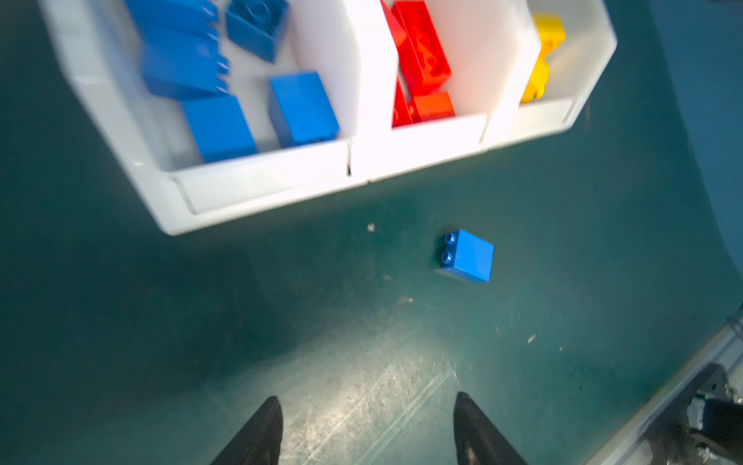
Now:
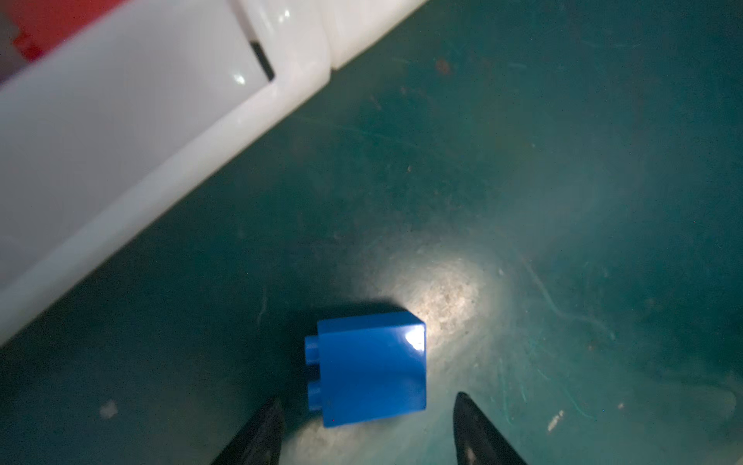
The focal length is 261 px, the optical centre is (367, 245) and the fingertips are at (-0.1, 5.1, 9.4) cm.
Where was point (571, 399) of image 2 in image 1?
[540, 333]
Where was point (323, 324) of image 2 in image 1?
[457, 229]
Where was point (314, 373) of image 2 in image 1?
[452, 247]
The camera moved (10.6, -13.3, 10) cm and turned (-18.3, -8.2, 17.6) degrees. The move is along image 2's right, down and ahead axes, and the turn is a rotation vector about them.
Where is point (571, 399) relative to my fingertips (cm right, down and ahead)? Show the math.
In image 1: (540, 333)
Lens distortion: small
Without the rotation = (540, 333) rotated by (18.3, 8.2, -17.6) degrees = (602, 186)
Shift in y = 186 - 399 = -213 px
Pixels from centre = 186 - 245 = -59 px
Depth = (focal length * move down - pixels from centre * move ahead) / shift = (261 * (-13.3) - (-59) * 10) / (-213) = (-3471.3 - (-590)) / (-213) = -2881.3 / (-213) = 13.5 cm
Right of the camera ≈ 10.6 cm
Down from the camera ≈ 7.4 cm
From the fingertips = (right, down, depth) - fingertips = (10.6, 7.4, 13.5) - (-0.1, 5.1, 9.4) = (10.7, 2.3, 4.1) cm
Would closing now pinch that exact spot? no
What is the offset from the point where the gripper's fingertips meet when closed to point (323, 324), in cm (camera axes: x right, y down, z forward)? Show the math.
In image 1: (457, 229)
Lens distortion: small
Without the rotation = (457, 229) rotated by (18.3, 8.2, -17.6) degrees = (487, 99)
Shift in y = 99 - 324 = -225 px
Pixels from centre = 99 - 245 = -146 px
Depth = (focal length * move down - pixels from centre * move ahead) / shift = (261 * (-13.3) - (-146) * 10) / (-225) = (-3471.3 - (-1460)) / (-225) = -2011.3 / (-225) = 8.9 cm
Right of the camera ≈ -1.5 cm
Down from the camera ≈ 2.5 cm
From the fingertips = (right, down, depth) - fingertips = (-1.5, 2.5, 8.9) - (-0.1, 5.1, 9.4) = (-1.4, -2.6, -0.5) cm
Would closing now pinch that exact spot? no
